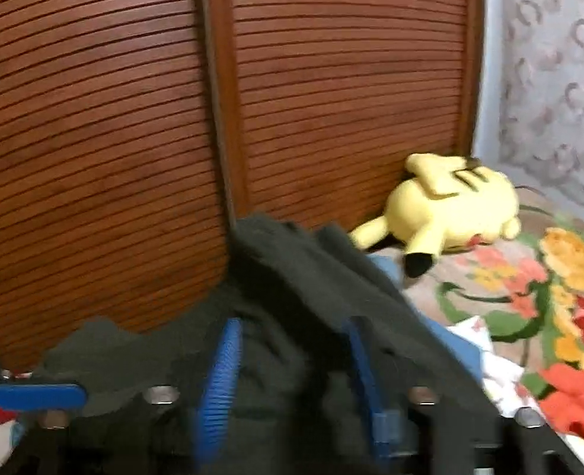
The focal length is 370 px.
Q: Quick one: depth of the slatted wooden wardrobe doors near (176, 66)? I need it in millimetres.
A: ~533 mm
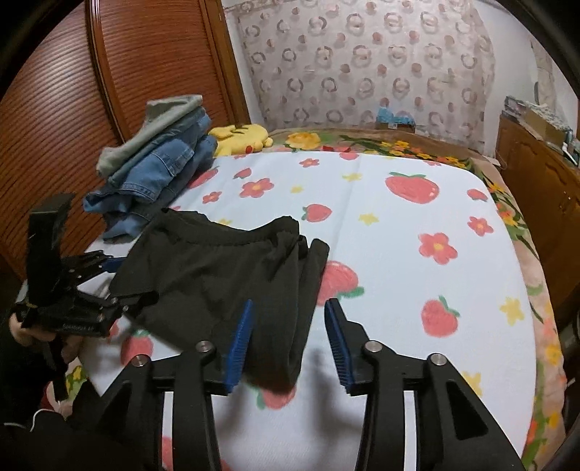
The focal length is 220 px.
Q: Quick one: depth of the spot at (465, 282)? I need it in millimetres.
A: ~154 mm
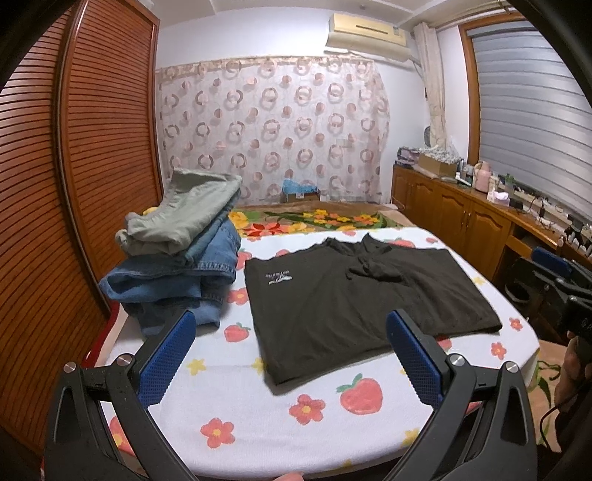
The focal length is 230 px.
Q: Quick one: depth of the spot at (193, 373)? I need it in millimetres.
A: ~218 mm
